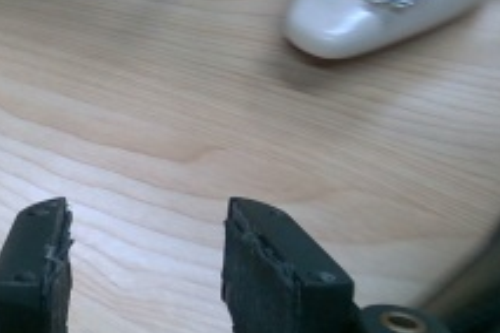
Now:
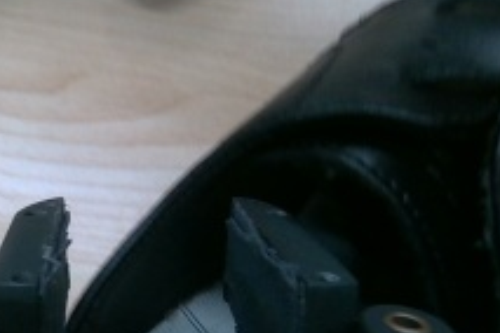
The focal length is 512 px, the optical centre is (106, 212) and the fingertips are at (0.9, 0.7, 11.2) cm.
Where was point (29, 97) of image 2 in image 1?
[158, 163]
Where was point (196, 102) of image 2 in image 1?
[342, 196]
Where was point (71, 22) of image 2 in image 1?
[209, 90]
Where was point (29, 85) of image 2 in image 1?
[159, 150]
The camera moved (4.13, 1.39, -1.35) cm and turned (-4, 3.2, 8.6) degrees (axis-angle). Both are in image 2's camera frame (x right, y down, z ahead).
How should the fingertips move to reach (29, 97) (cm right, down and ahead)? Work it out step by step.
In image 1: (158, 163)
Lens distortion: small
Corrected for the turn = (158, 163) rotated by (4, -3.2, -8.6) degrees = (119, 122)
Parallax in x = 119 − 29 = 90 px
Pixels from centre = 119 − 106 = 13 px
Depth = (focal length × move right − pixels from centre × move ahead) ÷ parallax = (512 × 4.13 − 13 × (-1.35)) ÷ 90 = (2114.56 − (-17.55)) ÷ 90 = 2132.11 ÷ 90 = 23.7 cm
Right of the camera = (x − centre x) × depth ÷ focal length = (29 − 106) × 23.7 ÷ 512 = -3.6 cm
Down from the camera = (y − centre y) × depth ÷ focal length = (97 − 212) × 23.7 ÷ 512 = -5.3 cm
From the fingertips = (right, down, depth) − fingertips = (-3.6, -5.3, 23.7) − (0.9, 0.7, 11.2) = (-4.5, -6.0, 12.5) cm
Between the fingers? no
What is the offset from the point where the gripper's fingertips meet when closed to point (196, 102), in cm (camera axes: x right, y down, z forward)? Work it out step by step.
In image 1: (342, 196)
Lens distortion: small
Corrected for the turn = (342, 196) rotated by (4, -3.2, -8.6) degrees = (302, 129)
Parallax in x = 302 − 196 = 106 px
Pixels from centre = 302 − 106 = 196 px
Depth = (focal length × move right − pixels from centre × move ahead) ÷ parallax = (512 × 4.13 − 196 × (-1.35)) ÷ 106 = (2114.56 − (-264.6)) ÷ 106 = 2379.16 ÷ 106 = 22.4 cm
Right of the camera = (x − centre x) × depth ÷ focal length = (196 − 106) × 22.4 ÷ 512 = 3.9 cm
Down from the camera = (y − centre y) × depth ÷ focal length = (102 − 212) × 22.4 ÷ 512 = -4.8 cm
From the fingertips = (right, down, depth) − fingertips = (3.9, -4.8, 22.4) − (0.9, 0.7, 11.2) = (3.0, -5.5, 11.2) cm
Between the fingers? no
